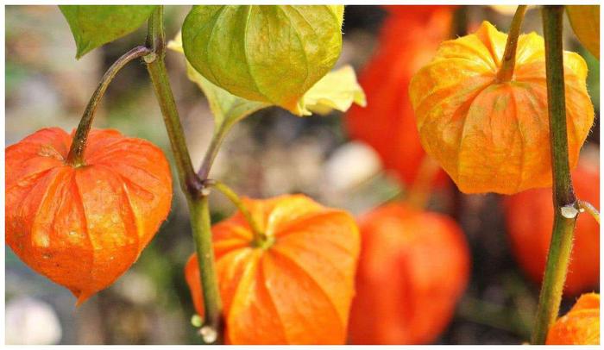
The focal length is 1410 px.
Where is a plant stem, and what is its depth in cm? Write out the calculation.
Location: (559, 178)
Edge pixels: (544, 341), (559, 5)
Size in the image = sqrt((559 - 544)^2 + (341 - 5)^2) = 336 px
True size: about 8.8 cm
Depth = focal length * true size / size in the image = 1410 * 8.8 / 336 = 36.9 cm
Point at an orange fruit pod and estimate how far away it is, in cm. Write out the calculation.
Location: (495, 111)
Edge pixels: (409, 90), (585, 135)
Size in the image = sqrt((585 - 409)^2 + (135 - 90)^2) = 182 px
True size: about 4.8 cm
Depth = focal length * true size / size in the image = 1410 * 4.8 / 182 = 37.2 cm
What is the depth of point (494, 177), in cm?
36.6
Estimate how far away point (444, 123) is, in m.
0.37
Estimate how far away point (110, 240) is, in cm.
36.3
